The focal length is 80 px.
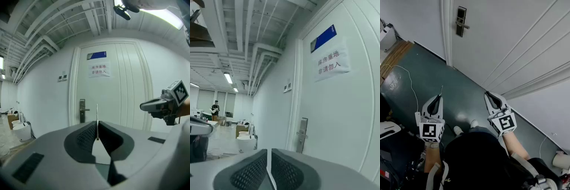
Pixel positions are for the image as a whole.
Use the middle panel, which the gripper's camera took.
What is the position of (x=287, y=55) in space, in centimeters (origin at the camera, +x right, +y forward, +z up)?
(5.3, 127.6, 60.1)

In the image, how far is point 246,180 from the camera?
0.162 ft

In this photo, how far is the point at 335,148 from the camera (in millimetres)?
388

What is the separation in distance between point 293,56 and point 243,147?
2507mm

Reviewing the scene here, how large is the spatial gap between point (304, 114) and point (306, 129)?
130 millimetres

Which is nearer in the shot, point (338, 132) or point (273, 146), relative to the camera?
point (338, 132)

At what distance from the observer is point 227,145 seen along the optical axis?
210.3cm

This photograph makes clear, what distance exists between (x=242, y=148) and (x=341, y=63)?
8.991 ft

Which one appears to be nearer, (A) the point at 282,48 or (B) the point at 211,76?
(A) the point at 282,48

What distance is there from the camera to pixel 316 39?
0.716 metres

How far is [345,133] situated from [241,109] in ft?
13.140

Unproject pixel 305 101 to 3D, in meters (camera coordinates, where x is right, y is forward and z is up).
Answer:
(0.177, 0.742, -0.051)

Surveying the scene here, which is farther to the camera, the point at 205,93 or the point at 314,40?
the point at 205,93

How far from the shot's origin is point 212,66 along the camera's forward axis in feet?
7.008

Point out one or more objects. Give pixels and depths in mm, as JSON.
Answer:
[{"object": "lock", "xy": [302, 135], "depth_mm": 638}]

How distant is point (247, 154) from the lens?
0.246 ft

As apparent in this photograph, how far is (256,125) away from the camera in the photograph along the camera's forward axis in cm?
271.0

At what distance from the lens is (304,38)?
3.012ft
